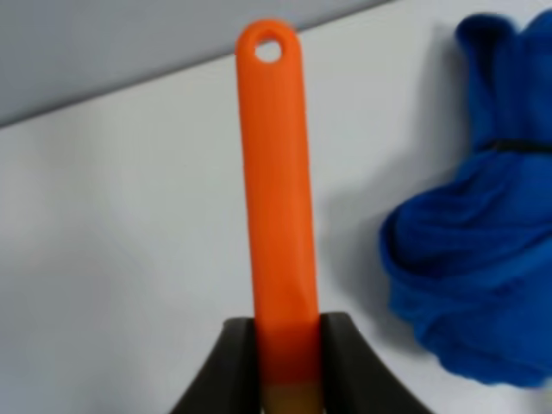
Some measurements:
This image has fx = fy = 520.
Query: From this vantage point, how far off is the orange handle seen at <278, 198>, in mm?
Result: 102 mm
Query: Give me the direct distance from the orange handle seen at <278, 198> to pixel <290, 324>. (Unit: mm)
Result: 25 mm
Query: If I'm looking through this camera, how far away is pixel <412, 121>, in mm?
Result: 217 mm
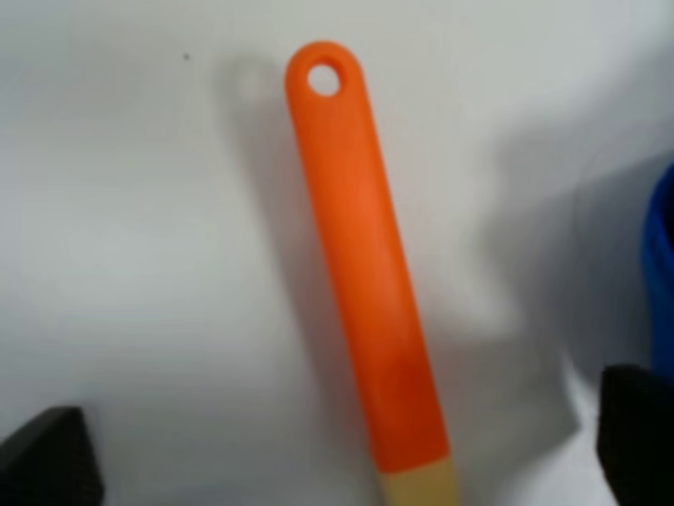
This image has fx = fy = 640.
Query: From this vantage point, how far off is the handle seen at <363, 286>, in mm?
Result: 112 mm
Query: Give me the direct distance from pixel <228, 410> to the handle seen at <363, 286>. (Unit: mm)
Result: 37 mm
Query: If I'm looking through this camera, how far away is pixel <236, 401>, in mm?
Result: 123 mm
